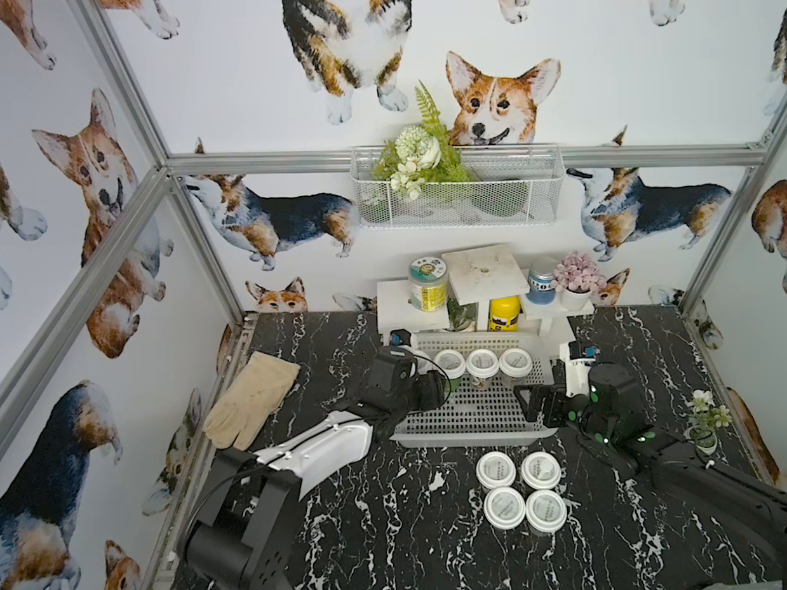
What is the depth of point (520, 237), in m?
1.116
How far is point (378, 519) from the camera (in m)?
0.894
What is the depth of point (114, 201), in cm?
80.7
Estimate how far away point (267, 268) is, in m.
1.168
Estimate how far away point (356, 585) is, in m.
0.822
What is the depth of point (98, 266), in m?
0.731
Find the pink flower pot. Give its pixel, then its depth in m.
(576, 278), 0.942 m
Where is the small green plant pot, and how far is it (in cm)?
(462, 316), 111.9 cm
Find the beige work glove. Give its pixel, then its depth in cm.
(262, 388), 108.5 cm
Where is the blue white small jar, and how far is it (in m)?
(542, 291), 1.000 m
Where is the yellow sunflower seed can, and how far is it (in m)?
(429, 274), 0.967 m
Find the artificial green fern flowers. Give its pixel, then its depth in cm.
(427, 153), 78.2 cm
